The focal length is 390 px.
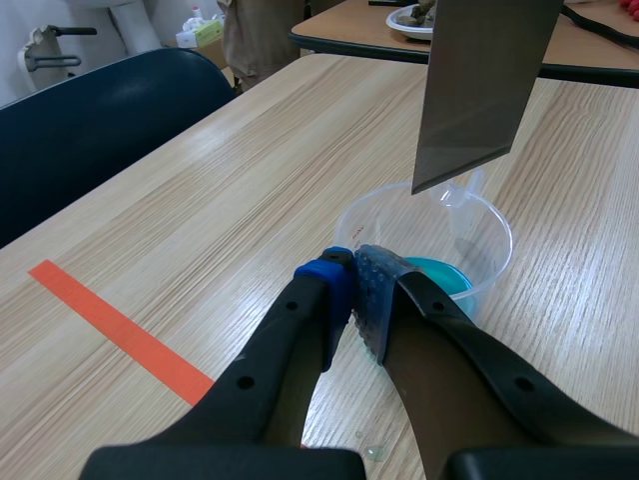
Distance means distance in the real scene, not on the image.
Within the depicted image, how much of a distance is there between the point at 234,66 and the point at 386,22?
528 mm

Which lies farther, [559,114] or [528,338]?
[559,114]

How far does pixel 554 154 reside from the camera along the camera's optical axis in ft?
1.261

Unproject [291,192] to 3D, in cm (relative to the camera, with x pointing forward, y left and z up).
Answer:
(39.8, 3.2, 5.6)

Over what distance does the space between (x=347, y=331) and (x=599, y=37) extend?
23.23 inches

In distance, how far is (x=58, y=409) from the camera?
0.864 ft

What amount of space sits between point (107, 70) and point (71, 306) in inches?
14.19

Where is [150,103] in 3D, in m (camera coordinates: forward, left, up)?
(0.547, 0.242, 0.203)

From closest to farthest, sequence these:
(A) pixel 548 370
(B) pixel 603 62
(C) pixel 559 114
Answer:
(A) pixel 548 370, (C) pixel 559 114, (B) pixel 603 62

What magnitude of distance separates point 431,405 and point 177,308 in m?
0.268

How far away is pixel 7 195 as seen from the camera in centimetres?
45.1

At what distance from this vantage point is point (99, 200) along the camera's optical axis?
17.05 inches

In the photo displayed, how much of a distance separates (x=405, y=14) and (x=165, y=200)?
0.542 m

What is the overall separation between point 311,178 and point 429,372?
13.57 inches

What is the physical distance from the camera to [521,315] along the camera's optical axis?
266 mm

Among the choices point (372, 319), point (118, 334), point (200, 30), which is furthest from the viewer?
point (200, 30)

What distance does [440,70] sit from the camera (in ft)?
0.334

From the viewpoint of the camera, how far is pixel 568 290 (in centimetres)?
27.4

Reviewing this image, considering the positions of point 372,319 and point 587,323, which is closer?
point 372,319

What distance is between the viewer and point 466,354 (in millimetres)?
69

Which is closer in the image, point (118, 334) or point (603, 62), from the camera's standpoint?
point (118, 334)

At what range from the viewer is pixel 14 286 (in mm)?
353

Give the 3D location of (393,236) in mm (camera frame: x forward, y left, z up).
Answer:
(271, -49, 8)
